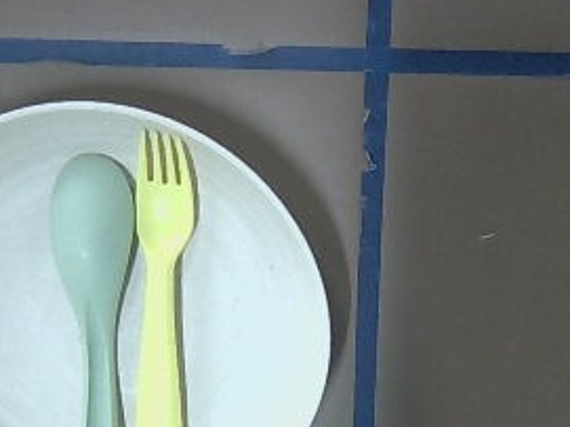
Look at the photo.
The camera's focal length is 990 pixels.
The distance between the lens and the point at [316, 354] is 42.7 cm.
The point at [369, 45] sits 40.8 cm from the camera.
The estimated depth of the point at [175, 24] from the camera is 41.3 cm.
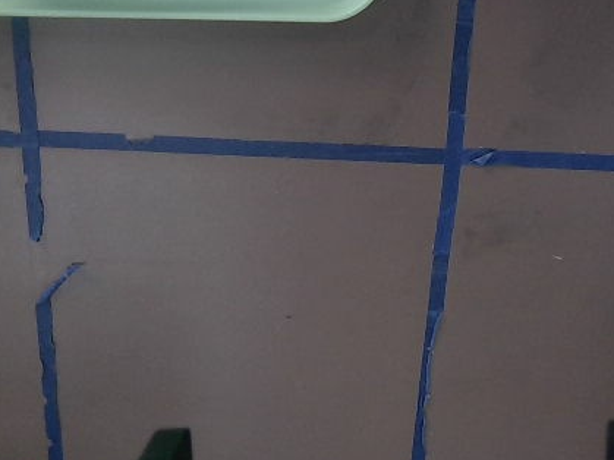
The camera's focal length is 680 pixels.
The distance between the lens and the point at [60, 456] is 47.1 cm.
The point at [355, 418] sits 45.6 cm from the camera.
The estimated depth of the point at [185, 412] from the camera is 45.7 cm.
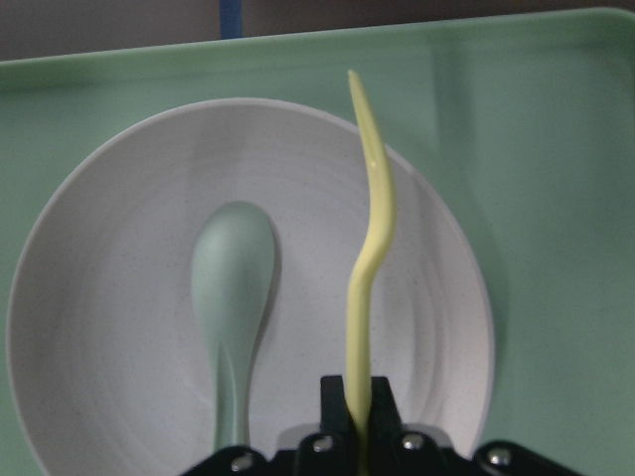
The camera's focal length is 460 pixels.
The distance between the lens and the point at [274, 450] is 19.1 cm.
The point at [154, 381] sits 20.3 cm from the camera.
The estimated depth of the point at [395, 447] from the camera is 11.1 cm.
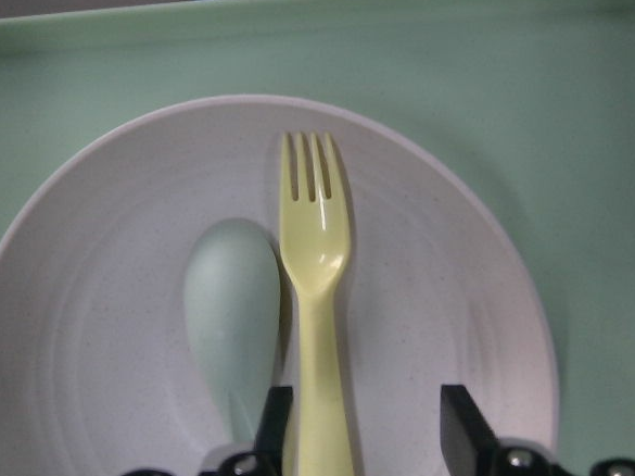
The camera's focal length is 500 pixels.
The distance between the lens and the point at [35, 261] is 18.2 cm.
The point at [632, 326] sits 18.1 cm from the camera.
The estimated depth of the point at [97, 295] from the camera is 19.3 cm.
